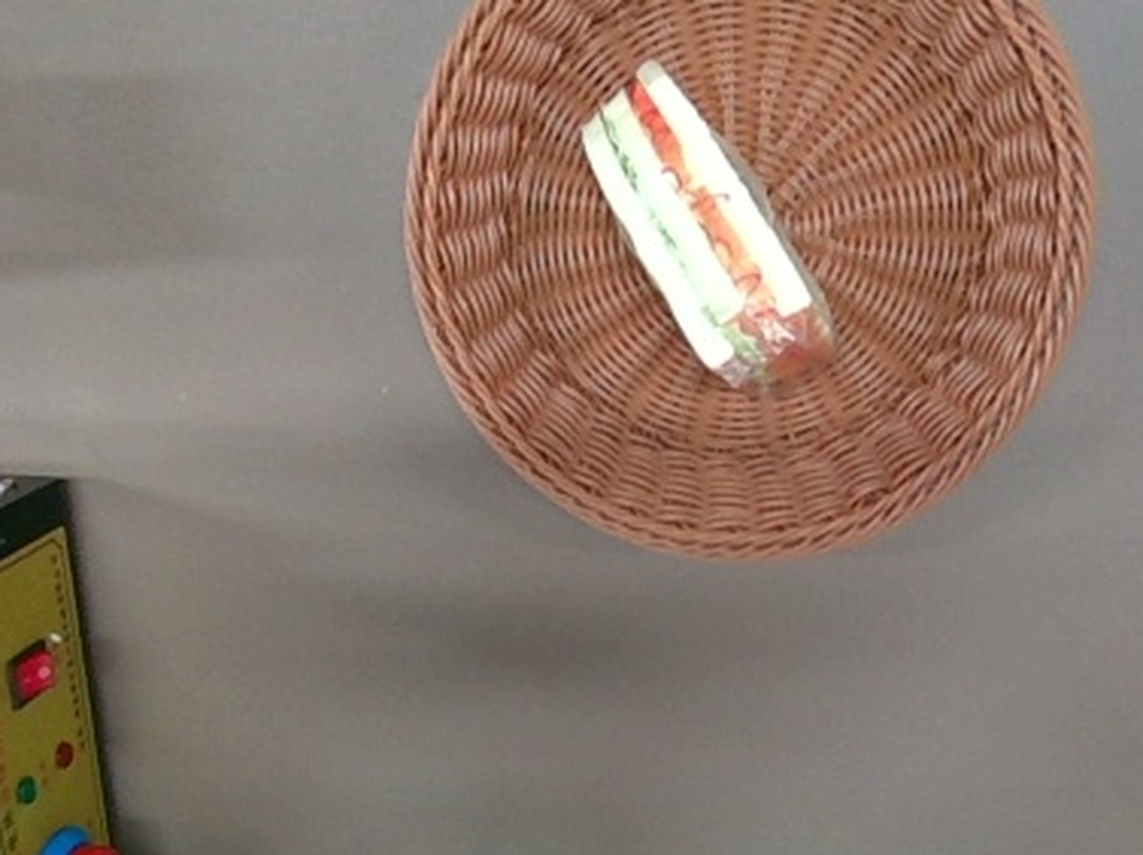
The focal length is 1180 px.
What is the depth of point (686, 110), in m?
0.483
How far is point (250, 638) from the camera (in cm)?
63.6
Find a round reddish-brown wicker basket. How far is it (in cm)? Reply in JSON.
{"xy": [908, 77], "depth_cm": 51.6}
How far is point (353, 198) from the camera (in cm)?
55.9
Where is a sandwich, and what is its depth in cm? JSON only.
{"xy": [707, 228], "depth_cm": 46.0}
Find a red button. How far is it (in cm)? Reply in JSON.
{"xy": [34, 674], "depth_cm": 58.3}
